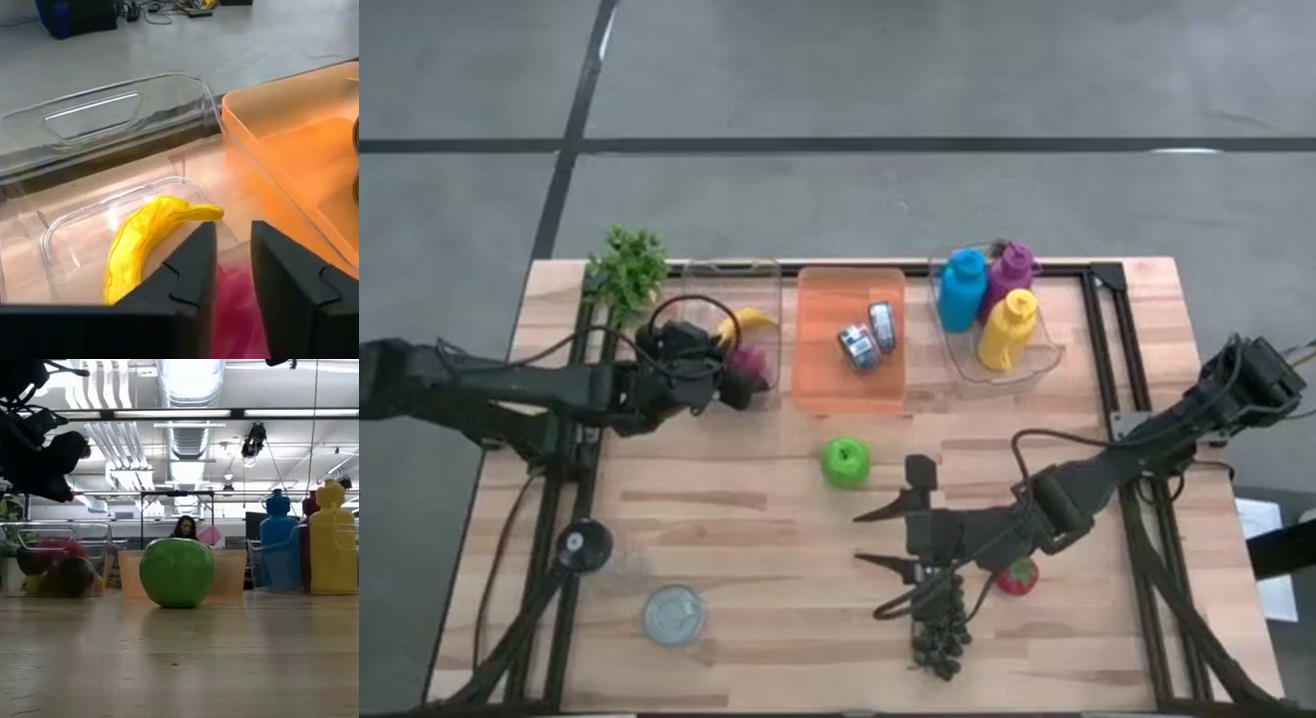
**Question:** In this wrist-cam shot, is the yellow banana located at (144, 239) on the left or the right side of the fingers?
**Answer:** Left

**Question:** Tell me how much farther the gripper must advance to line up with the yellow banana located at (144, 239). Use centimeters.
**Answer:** 11.7 cm

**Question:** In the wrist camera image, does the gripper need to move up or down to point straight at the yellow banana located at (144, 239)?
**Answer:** Down

